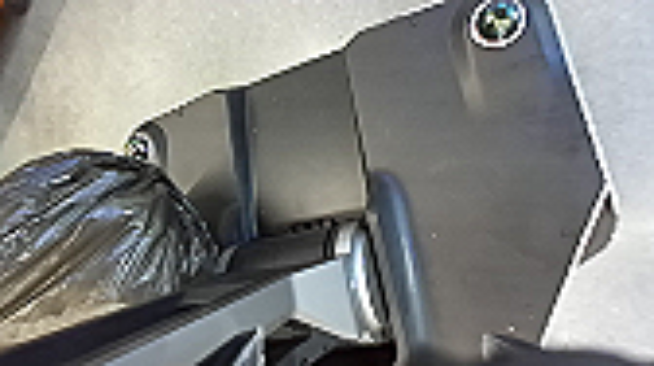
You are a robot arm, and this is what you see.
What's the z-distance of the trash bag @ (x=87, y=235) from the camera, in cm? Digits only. 29.8
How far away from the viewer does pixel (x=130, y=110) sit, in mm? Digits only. 978
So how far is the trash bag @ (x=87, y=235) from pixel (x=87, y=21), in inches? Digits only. 40.9
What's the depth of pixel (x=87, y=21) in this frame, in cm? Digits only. 104.0
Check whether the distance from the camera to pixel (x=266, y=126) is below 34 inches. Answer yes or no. yes
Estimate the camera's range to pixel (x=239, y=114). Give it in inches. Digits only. 21.6
